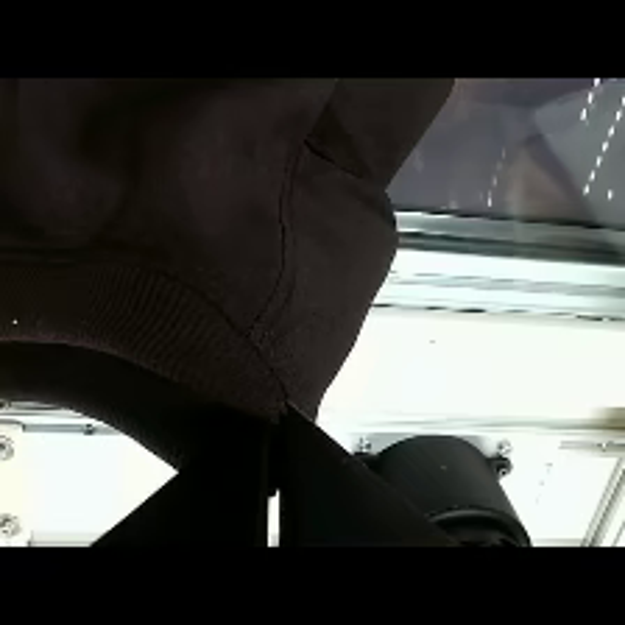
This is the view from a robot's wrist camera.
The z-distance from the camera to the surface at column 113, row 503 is 0.473 meters.
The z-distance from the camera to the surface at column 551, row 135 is 0.362 meters.
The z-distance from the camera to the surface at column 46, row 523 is 0.477 meters.
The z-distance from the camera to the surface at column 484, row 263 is 0.397 meters.
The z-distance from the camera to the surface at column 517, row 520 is 0.394 meters.
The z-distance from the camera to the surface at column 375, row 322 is 0.412 meters.
